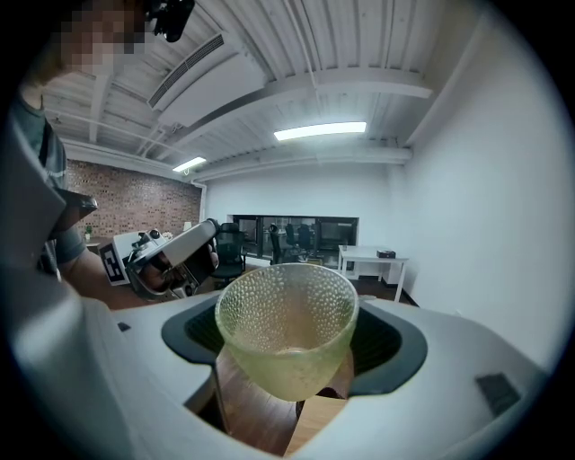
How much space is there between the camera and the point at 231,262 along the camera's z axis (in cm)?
190.6

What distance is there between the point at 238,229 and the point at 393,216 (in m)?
2.522

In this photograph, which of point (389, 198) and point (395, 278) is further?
point (389, 198)

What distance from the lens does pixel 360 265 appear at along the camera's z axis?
226.7 centimetres

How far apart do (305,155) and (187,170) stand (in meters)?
2.821

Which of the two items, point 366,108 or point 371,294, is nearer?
point 366,108

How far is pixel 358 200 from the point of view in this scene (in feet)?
7.518

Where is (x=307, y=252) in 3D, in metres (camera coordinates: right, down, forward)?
(0.453, 0.588, 2.905)

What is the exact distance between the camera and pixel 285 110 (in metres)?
1.514

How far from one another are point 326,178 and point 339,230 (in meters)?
1.067

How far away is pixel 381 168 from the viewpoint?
208.7cm

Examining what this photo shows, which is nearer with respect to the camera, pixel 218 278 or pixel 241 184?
pixel 218 278

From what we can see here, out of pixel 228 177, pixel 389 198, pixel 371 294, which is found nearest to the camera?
pixel 371 294

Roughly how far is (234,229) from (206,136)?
1.797m

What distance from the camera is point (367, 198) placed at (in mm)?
2224

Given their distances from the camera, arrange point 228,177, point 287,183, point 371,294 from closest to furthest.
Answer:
point 371,294
point 287,183
point 228,177

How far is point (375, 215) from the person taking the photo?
218.0cm

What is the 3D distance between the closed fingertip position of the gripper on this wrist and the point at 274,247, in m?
1.919

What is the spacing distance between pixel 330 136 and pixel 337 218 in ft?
4.982

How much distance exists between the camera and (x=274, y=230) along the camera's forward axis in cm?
201.1

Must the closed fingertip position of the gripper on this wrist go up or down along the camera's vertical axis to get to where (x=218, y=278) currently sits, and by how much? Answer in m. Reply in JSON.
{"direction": "down", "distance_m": 0.594}

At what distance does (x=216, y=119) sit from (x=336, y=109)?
153.4cm

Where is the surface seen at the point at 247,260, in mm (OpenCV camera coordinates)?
(-1004, 898, 3346)

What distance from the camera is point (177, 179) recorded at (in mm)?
2901

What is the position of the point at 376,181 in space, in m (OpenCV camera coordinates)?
(1.622, -0.776, 2.136)

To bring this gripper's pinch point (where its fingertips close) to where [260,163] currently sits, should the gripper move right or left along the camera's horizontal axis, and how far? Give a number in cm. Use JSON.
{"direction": "left", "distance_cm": 46.8}

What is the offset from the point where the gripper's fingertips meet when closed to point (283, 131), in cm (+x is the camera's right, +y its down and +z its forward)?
(-3.0, -109.3, 123.8)
